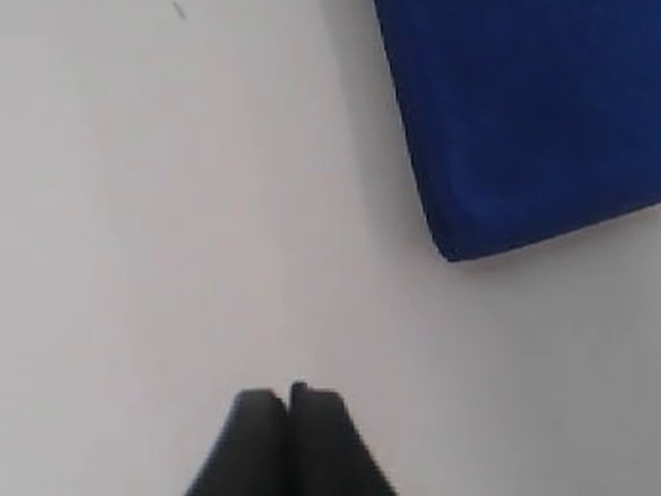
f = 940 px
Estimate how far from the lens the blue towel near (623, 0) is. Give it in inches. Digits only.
11.7
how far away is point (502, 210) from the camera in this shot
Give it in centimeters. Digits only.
28.7
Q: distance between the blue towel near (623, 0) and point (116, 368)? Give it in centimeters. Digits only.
19.1
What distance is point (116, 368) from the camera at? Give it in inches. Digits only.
10.7
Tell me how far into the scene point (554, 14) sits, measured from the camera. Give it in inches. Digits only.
11.5
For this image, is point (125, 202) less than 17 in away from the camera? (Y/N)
Y
